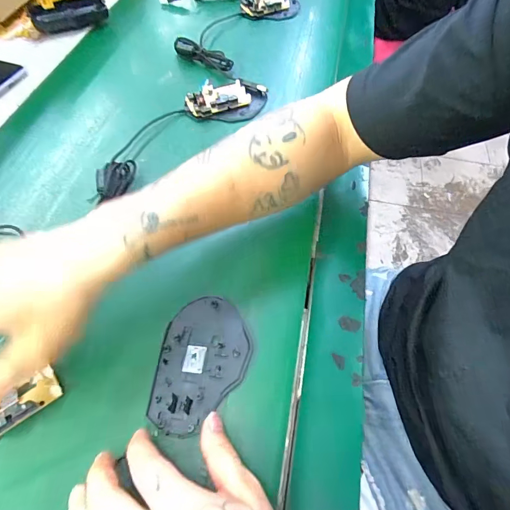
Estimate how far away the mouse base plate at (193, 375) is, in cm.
31.0
